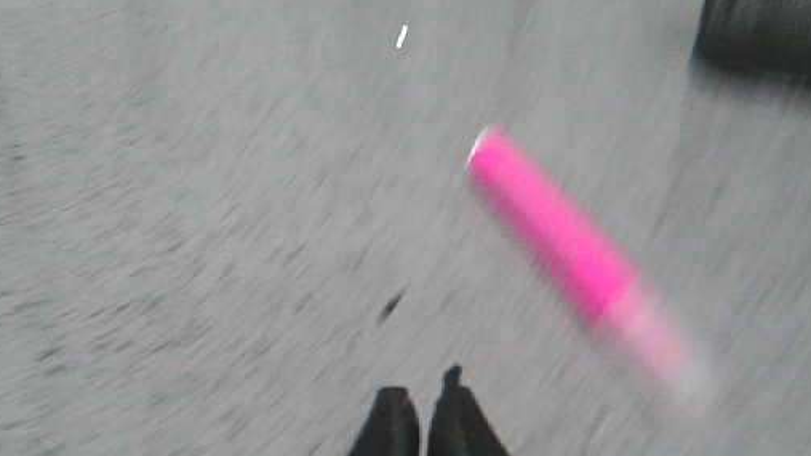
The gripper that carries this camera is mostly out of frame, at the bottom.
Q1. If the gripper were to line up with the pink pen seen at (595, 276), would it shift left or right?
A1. right

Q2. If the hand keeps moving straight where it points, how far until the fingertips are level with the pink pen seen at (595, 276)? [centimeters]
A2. 10.7

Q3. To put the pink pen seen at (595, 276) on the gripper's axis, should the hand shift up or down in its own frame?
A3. down

